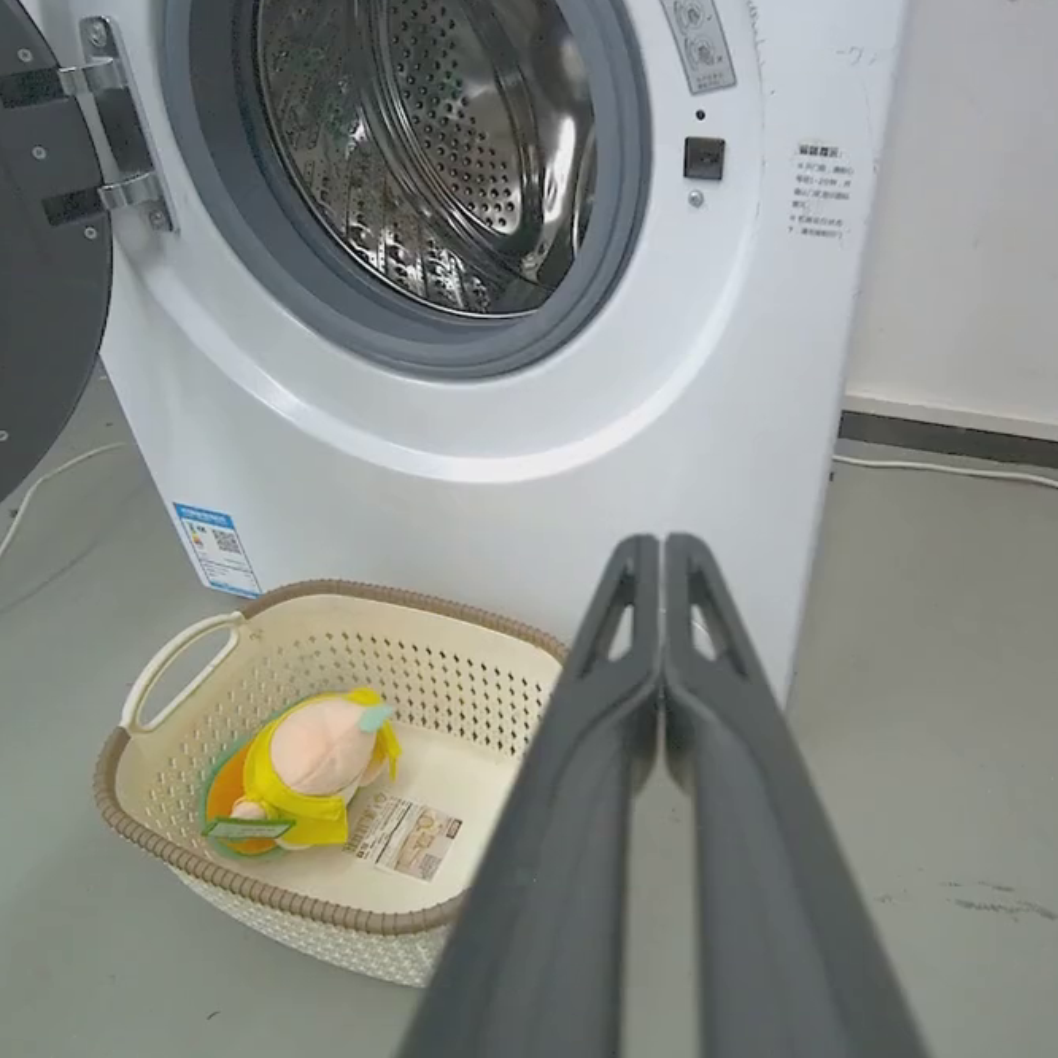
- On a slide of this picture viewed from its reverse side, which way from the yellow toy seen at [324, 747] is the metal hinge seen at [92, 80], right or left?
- Right
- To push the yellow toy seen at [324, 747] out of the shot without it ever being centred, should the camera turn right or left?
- Right
